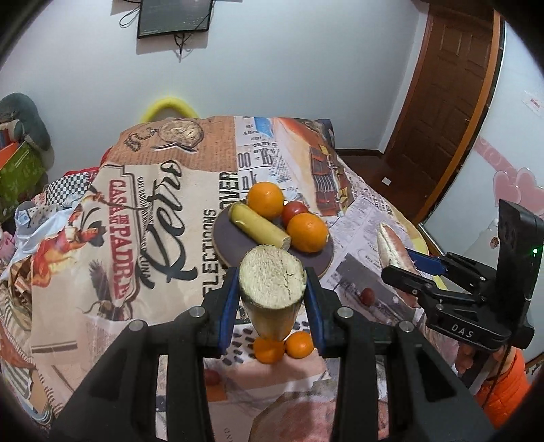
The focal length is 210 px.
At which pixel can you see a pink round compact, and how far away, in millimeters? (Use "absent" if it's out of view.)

absent

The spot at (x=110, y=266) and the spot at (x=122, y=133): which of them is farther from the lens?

The spot at (x=122, y=133) is farther.

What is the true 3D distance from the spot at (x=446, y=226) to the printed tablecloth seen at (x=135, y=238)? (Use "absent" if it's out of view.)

Roughly 1556 millimeters in a straight line.

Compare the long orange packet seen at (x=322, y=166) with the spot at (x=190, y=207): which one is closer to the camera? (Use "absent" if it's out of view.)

absent

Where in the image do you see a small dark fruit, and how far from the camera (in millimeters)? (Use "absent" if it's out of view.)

(x=368, y=295), 279 millimeters

